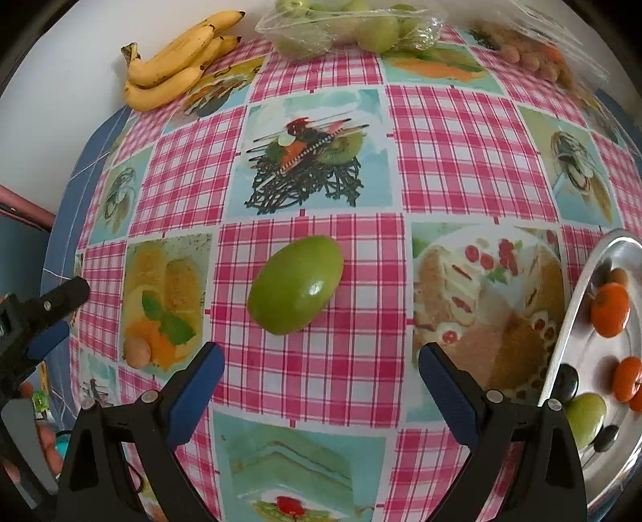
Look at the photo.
nearer of the checked cloth at (462,153) and the large smooth green mango at (296,285)	large smooth green mango
direct distance the large smooth green mango at (296,285)–the checked cloth at (462,153) (inches)	6
depth at pixel (117,183) (inches)	9
farther from viewpoint pixel (334,323) vs pixel (275,184)	pixel (275,184)
